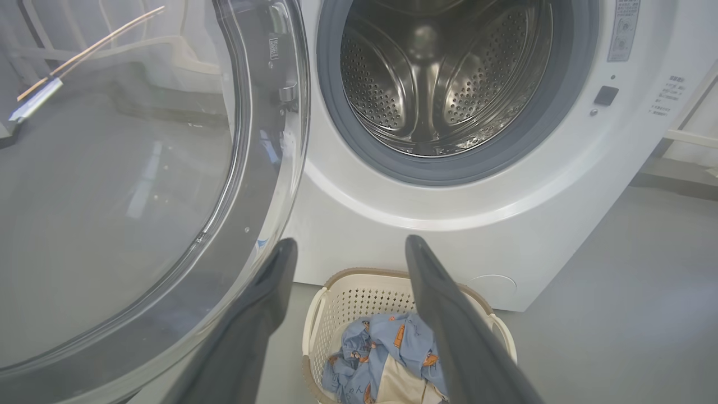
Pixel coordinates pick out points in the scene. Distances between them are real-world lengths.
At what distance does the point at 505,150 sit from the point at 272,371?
19.87 inches

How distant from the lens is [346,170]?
16.65 inches

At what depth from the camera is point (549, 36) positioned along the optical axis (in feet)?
1.069

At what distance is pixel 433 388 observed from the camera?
1.332ft

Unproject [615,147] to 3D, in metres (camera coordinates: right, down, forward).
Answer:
(0.333, -0.063, 0.346)

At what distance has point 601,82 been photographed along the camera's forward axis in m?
0.319

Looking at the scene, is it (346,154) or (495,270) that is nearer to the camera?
(346,154)

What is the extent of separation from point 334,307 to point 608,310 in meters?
0.637

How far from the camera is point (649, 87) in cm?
30.2

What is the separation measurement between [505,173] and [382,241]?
219 mm

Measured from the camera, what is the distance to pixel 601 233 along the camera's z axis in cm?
84.8

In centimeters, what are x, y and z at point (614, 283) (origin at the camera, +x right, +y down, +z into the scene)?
(65.7, 22.6, 68.6)

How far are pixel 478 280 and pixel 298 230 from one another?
348 mm

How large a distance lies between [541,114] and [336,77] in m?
0.268

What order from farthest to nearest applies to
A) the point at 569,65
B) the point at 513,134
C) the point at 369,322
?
1. the point at 369,322
2. the point at 513,134
3. the point at 569,65

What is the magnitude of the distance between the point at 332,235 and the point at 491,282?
0.314 metres

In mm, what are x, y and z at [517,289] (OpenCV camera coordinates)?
(306, 180, 528)

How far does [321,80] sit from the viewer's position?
1.133ft

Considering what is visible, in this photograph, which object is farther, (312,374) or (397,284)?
(397,284)

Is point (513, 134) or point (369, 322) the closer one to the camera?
point (513, 134)

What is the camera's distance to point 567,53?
30.9cm

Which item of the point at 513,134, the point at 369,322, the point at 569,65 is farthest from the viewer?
the point at 369,322

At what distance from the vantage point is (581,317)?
23.49 inches
